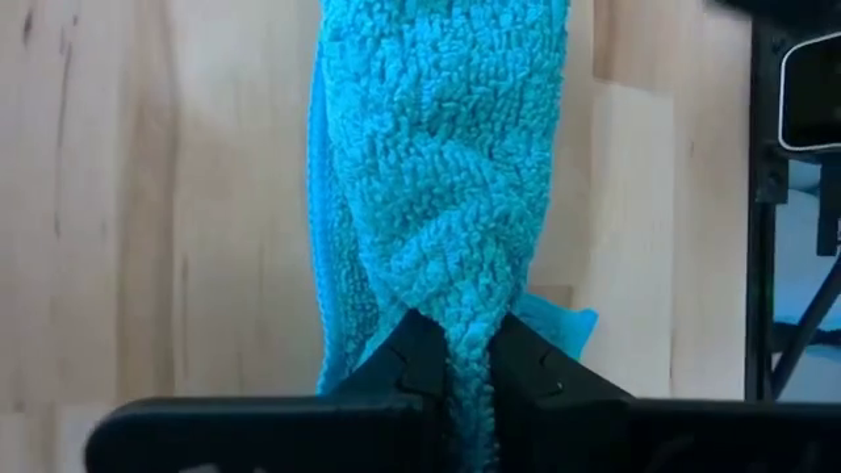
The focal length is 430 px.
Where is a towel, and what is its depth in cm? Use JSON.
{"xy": [436, 97], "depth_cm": 9.9}
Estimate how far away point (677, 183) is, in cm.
15.2
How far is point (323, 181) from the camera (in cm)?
9.8
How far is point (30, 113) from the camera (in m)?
0.075
